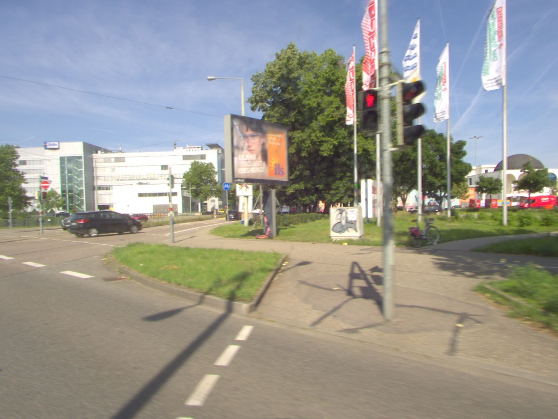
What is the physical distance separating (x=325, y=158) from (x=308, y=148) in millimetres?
5169

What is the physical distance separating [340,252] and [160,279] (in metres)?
5.78

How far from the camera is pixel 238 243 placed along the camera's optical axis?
1483 centimetres

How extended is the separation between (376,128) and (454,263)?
18.2 feet

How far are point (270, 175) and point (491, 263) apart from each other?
1018 cm

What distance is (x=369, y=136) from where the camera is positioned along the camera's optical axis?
15.8 feet

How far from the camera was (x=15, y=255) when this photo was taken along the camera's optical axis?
42.2 ft

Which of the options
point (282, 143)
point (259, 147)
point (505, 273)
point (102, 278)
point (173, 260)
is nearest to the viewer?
point (505, 273)

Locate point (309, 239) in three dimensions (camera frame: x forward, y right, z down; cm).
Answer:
(1421, 127, 120)

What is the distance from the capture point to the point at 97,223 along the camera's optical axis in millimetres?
21355

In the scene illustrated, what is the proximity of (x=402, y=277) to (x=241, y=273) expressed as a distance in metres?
3.43

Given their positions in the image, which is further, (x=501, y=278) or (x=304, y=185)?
(x=304, y=185)

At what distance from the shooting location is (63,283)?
767 centimetres

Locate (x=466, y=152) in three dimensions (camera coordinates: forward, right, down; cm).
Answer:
(3296, 1802, -526)

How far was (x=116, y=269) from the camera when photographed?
9.41m

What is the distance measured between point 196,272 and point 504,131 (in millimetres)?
17090

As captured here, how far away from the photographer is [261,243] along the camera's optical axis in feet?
47.5

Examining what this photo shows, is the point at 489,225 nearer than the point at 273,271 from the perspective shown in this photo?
No

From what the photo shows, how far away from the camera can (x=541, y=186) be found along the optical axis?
43.6 metres

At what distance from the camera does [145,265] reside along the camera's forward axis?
28.5ft

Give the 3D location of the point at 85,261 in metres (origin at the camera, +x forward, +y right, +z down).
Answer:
(11.12, -6.26, 1.61)

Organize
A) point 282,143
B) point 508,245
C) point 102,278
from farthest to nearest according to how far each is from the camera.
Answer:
point 282,143, point 508,245, point 102,278
